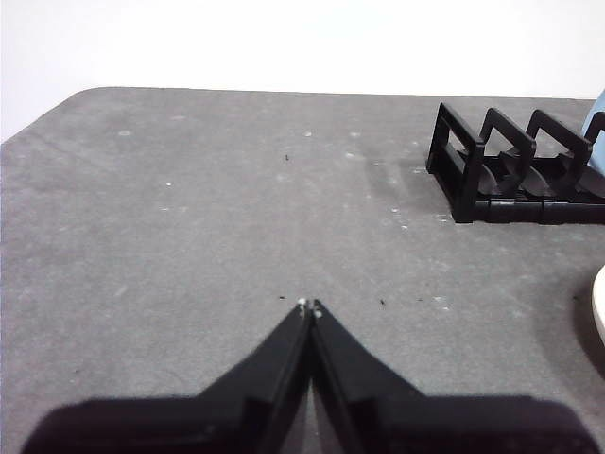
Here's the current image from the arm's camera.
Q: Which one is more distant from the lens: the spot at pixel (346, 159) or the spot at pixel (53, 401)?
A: For the spot at pixel (346, 159) versus the spot at pixel (53, 401), the deeper object is the spot at pixel (346, 159).
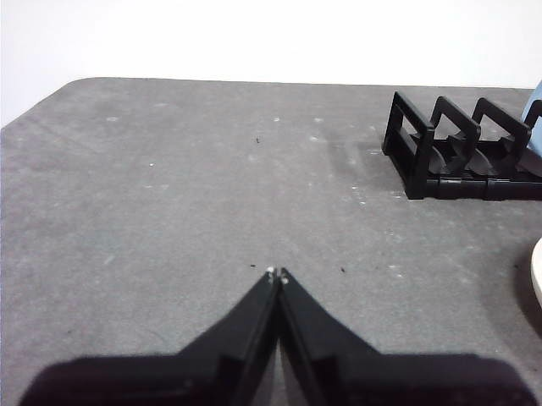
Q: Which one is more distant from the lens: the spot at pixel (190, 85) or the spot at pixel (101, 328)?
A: For the spot at pixel (190, 85) versus the spot at pixel (101, 328), the deeper object is the spot at pixel (190, 85).
